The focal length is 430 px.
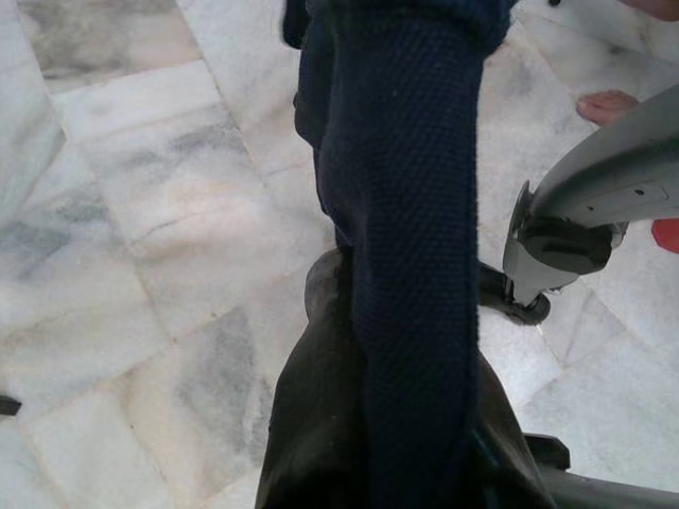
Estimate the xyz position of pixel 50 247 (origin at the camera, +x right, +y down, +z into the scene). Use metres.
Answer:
(-0.539, -0.014, 0.769)

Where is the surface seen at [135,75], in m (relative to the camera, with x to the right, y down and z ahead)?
(-0.429, -0.370, 0.864)

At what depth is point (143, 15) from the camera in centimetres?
89.9

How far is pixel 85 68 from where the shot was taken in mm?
868

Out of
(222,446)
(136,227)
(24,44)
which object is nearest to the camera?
(222,446)

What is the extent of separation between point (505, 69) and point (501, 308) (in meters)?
0.521

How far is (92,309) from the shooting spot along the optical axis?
0.741 metres

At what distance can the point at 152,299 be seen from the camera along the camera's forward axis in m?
0.747

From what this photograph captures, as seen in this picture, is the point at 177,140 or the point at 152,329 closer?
the point at 152,329

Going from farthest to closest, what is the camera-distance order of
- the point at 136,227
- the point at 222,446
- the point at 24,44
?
1. the point at 24,44
2. the point at 136,227
3. the point at 222,446

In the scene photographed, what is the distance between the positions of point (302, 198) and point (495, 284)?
0.377 meters

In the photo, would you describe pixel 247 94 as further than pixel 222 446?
Yes

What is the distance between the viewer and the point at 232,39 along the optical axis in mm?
884

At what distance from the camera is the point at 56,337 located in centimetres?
72.7

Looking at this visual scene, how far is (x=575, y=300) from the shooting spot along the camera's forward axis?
76.0 centimetres

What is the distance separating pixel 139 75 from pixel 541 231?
0.840 meters

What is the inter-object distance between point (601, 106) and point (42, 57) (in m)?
1.161

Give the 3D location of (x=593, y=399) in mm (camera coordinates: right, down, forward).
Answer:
(426, 245, 717)

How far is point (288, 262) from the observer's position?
766 mm

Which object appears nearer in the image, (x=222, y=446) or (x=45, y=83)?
(x=222, y=446)

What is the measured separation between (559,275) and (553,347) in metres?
0.334

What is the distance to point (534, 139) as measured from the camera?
2.809ft

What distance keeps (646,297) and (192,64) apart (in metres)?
0.991
